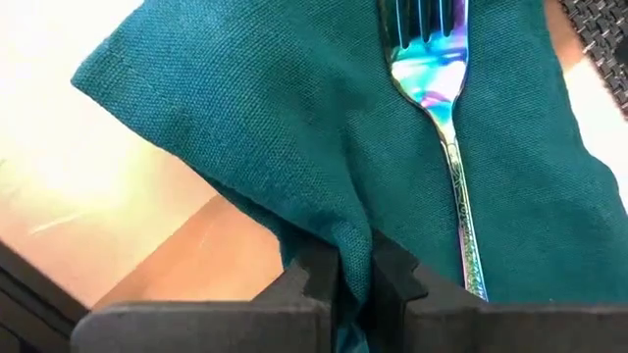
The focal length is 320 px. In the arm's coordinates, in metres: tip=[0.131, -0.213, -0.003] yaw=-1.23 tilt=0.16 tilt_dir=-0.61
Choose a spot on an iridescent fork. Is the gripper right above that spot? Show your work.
Iridescent fork: at (442, 127)
Going straight down, the gripper lands at: (345, 233)
Offset right in the image ≈ 0.031 m
Offset up in the image ≈ 0.037 m
Image right, in the arm's axes = (cos(yaw), sin(yaw)) = (cos(-1.23), sin(-1.23)) = (0.334, -0.942)
Image up, in the arm's axes = (-sin(yaw), cos(yaw)) = (0.942, 0.334)
Move = offset right × image right + offset up × image up = 0.031 × (0.334, -0.942) + 0.037 × (0.942, 0.334) = (0.045, -0.017) m
Target = tip + move = (0.131, -0.213) + (0.045, -0.017) = (0.176, -0.230) m
Length of the move = √(0.045² + (-0.017)²) = 0.048 m
Lined up (within 0.02 m)? 0.048 ≥ 0.02, so no
